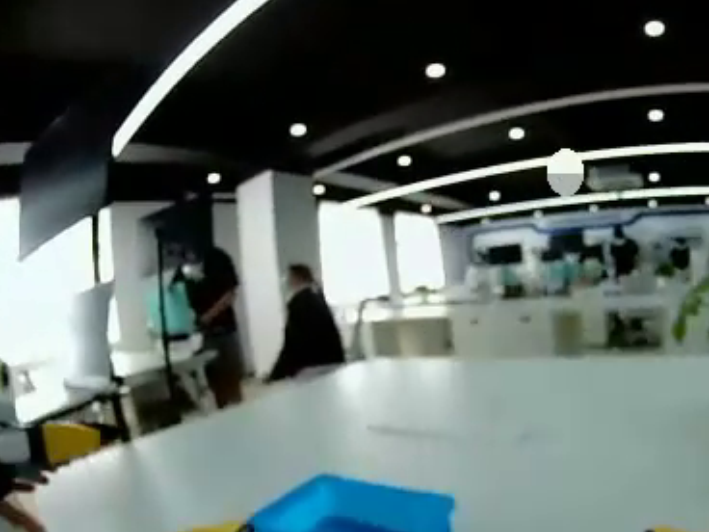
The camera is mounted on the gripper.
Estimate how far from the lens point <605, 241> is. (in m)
4.06
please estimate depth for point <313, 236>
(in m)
4.74
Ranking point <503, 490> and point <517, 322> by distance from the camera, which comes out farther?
point <517, 322>
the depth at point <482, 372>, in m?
0.98
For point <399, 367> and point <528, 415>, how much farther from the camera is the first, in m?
0.59
